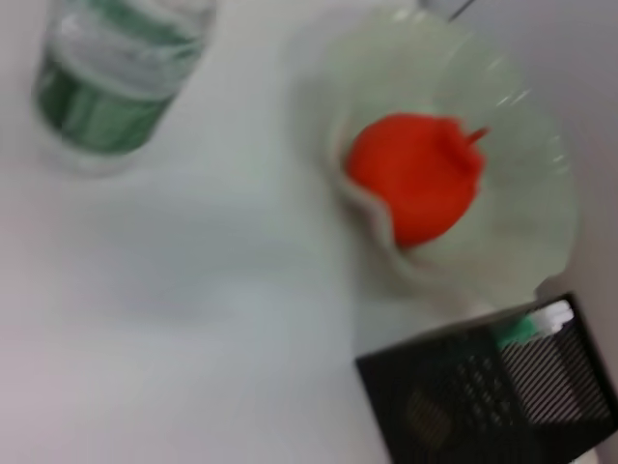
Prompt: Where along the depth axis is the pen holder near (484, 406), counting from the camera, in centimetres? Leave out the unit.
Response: 27.5

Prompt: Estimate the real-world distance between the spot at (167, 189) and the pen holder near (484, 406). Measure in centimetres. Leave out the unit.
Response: 20.0

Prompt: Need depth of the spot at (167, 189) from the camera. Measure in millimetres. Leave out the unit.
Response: 327

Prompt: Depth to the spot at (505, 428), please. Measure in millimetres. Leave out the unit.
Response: 269

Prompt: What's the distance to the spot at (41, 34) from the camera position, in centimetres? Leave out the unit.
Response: 32.1

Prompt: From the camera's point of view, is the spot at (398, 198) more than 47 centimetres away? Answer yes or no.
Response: no

